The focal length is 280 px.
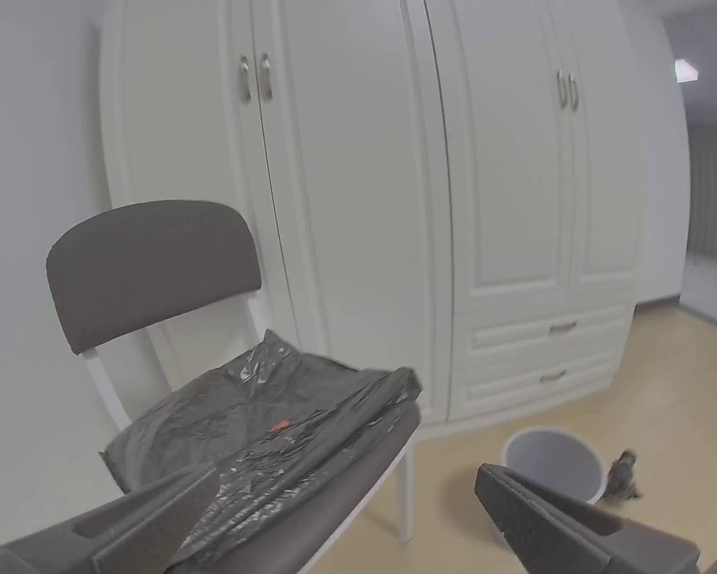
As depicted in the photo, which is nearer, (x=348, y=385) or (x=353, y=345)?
(x=348, y=385)

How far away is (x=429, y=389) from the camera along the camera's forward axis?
77.7cm

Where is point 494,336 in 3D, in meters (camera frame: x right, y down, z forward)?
(0.392, 0.133, 0.760)

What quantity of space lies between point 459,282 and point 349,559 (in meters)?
0.733

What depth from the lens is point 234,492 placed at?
0.201 m

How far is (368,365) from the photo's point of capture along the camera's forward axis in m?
0.729

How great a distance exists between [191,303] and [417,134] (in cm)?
58.5

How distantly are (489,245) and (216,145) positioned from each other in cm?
68.3

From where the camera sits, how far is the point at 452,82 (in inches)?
22.91

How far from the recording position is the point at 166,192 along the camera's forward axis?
1.830 feet

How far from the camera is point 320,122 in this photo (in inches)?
22.57

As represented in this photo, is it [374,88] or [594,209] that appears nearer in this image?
[374,88]

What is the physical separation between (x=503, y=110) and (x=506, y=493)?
2.634 ft

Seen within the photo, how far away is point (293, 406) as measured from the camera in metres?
0.364

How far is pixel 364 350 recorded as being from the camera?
28.23 inches

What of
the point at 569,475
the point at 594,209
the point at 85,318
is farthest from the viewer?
the point at 594,209

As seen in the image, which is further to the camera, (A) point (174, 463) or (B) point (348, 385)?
(B) point (348, 385)

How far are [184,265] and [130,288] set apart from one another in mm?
104

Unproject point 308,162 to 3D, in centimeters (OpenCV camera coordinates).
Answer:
(-10.4, -27.0, 59.2)

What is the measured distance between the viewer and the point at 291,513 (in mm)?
224

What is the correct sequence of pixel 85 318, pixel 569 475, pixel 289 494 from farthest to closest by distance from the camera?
pixel 569 475, pixel 85 318, pixel 289 494

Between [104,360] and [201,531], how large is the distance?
694mm

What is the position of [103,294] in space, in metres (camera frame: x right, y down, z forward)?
(-0.388, -0.002, 0.340)
